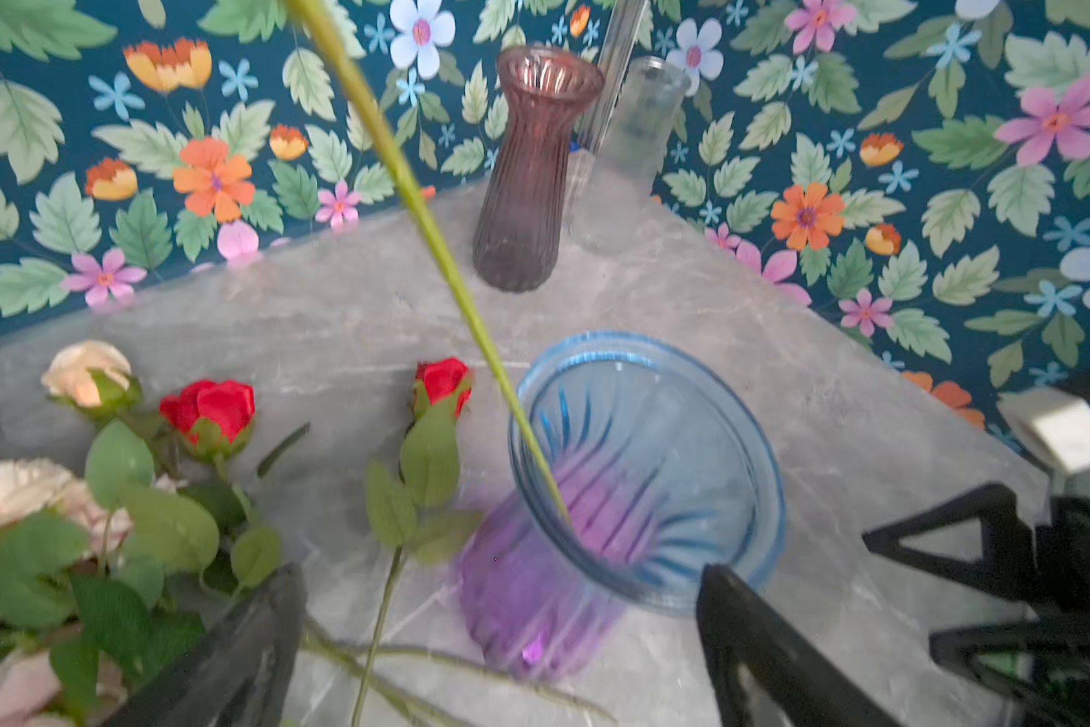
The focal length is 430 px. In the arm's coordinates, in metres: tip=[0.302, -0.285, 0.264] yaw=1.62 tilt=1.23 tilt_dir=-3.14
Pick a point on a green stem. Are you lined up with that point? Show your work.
Green stem: at (394, 572)
Spot straight below the gripper: (444, 719)
Offset right in the picture ≈ -0.043 m
Offset up in the picture ≈ 0.078 m
Picture right, in the arm's axes = (cos(yaw), sin(yaw)) = (cos(1.62), sin(1.62)) = (-0.049, 0.999)
Picture up, in the arm's axes = (-sin(yaw), cos(yaw)) = (-0.999, -0.049)
Move = offset right × picture right + offset up × picture up = -0.043 × (-0.049, 0.999) + 0.078 × (-0.999, -0.049) = (-0.076, -0.047) m
Target = tip + move = (0.302, -0.285) + (-0.076, -0.047) = (0.226, -0.332) m
Distance to move = √((-0.076)² + (-0.047)²) = 0.089 m
Lined up (within 0.02 m)? 0.089 ≥ 0.02, so no
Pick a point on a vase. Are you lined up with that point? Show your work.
Vase: at (549, 84)
Spot straight below the gripper: (444, 719)
Offset right in the picture ≈ 0.048 m
Offset up in the picture ≈ 0.403 m
Picture right, in the arm's axes = (cos(yaw), sin(yaw)) = (cos(1.62), sin(1.62)) = (-0.049, 0.999)
Picture up, in the arm's axes = (-sin(yaw), cos(yaw)) = (-0.999, -0.049)
Move = offset right × picture right + offset up × picture up = 0.048 × (-0.049, 0.999) + 0.403 × (-0.999, -0.049) = (-0.405, 0.028) m
Target = tip + move = (0.302, -0.285) + (-0.405, 0.028) = (-0.103, -0.257) m
Distance to move = √((-0.405)² + 0.028²) = 0.406 m
Lined up (within 0.02 m)? 0.406 ≥ 0.02, so no
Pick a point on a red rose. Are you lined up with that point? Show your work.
Red rose: at (441, 375)
Spot straight below the gripper: (444, 719)
Offset right in the picture ≈ -0.024 m
Offset up in the picture ≈ 0.208 m
Picture right, in the arm's axes = (cos(yaw), sin(yaw)) = (cos(1.62), sin(1.62)) = (-0.049, 0.999)
Picture up, in the arm's axes = (-sin(yaw), cos(yaw)) = (-0.999, -0.049)
Move = offset right × picture right + offset up × picture up = -0.024 × (-0.049, 0.999) + 0.208 × (-0.999, -0.049) = (-0.207, -0.034) m
Target = tip + move = (0.302, -0.285) + (-0.207, -0.034) = (0.095, -0.319) m
Distance to move = √((-0.207)² + (-0.034)²) = 0.210 m
Lined up (within 0.02 m)? 0.210 ≥ 0.02, so no
